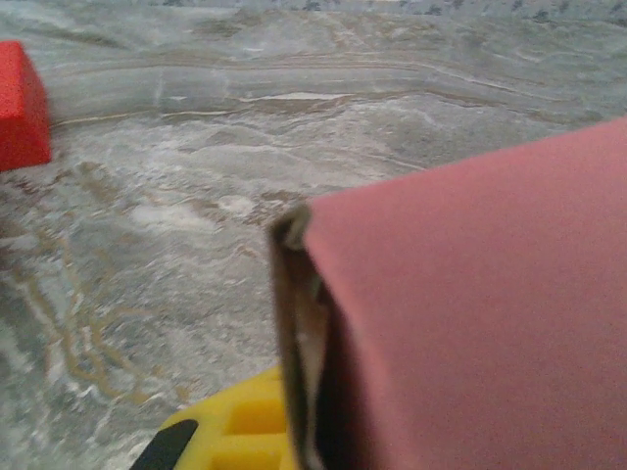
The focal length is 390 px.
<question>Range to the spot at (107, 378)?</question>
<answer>about 0.137 m</answer>
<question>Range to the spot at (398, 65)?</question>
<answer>about 0.273 m</answer>
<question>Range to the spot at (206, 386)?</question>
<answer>about 0.140 m</answer>
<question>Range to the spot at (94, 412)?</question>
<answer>about 0.131 m</answer>
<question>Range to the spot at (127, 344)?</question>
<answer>about 0.145 m</answer>
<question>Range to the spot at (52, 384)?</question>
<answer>about 0.134 m</answer>
